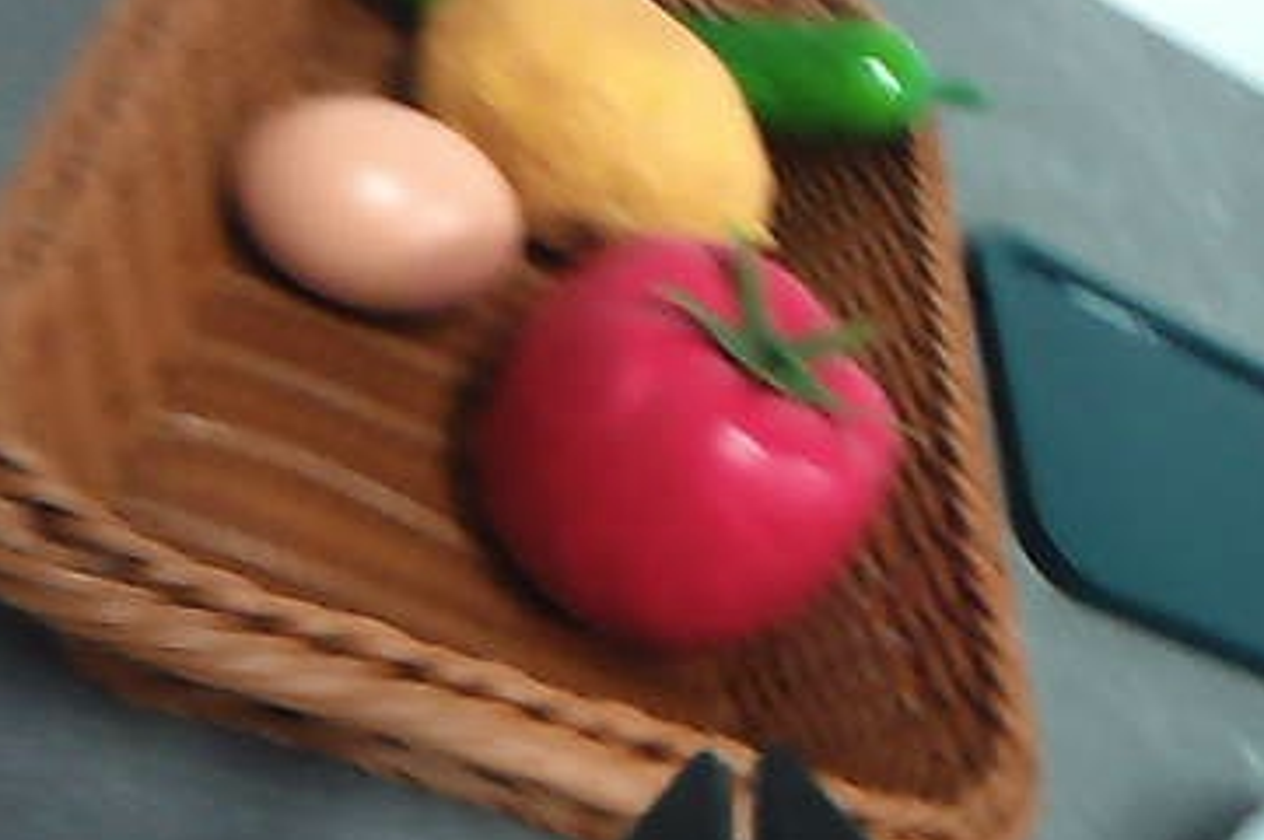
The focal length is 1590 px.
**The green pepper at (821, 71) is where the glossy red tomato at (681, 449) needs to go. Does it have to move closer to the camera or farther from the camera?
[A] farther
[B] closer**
A

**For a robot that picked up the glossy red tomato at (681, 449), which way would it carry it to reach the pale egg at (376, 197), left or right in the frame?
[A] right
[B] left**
B

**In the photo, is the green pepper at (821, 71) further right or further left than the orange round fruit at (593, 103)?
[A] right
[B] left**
A

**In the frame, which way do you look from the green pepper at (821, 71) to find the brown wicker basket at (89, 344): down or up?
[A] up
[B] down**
B

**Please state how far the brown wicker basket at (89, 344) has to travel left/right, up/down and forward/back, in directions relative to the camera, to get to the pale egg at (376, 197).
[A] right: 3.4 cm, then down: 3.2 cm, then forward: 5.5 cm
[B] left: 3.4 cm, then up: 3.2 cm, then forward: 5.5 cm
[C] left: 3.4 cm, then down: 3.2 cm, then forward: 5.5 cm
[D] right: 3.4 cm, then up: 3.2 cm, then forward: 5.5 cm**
D

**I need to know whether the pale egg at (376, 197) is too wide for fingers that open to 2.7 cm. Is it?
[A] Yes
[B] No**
A

